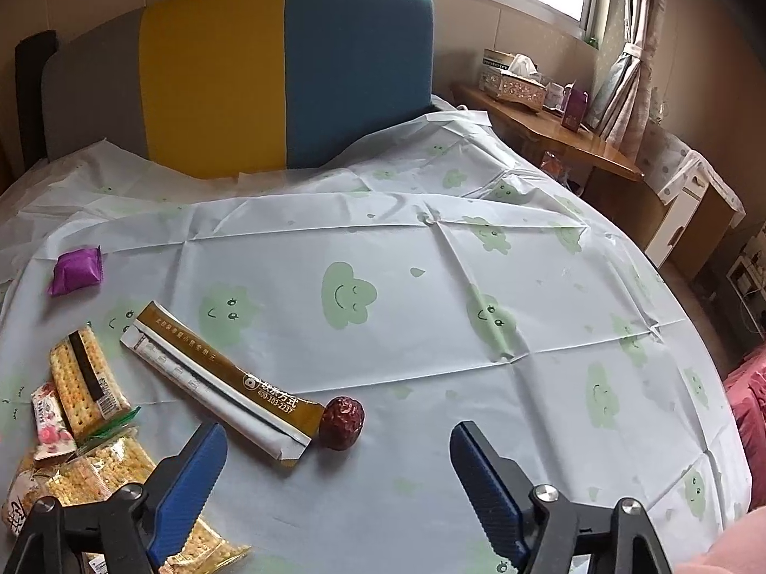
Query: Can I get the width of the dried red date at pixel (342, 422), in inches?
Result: Around 1.0 inches
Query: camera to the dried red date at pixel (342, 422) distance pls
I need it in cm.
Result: Around 18.7 centimeters
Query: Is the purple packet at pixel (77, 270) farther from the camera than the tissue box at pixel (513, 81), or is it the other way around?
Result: The tissue box
